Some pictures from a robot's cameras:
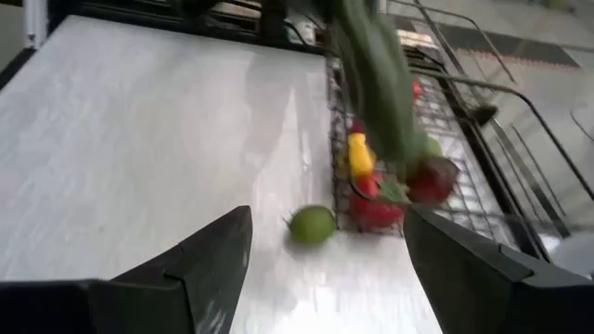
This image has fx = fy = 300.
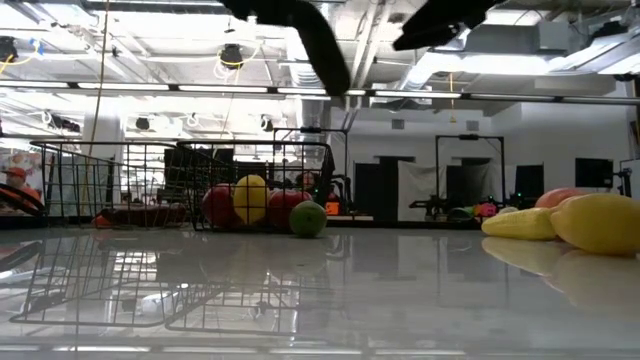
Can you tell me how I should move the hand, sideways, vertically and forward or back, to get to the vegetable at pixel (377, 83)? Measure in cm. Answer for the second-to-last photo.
right by 3.2 / up by 4.1 / forward by 8.0
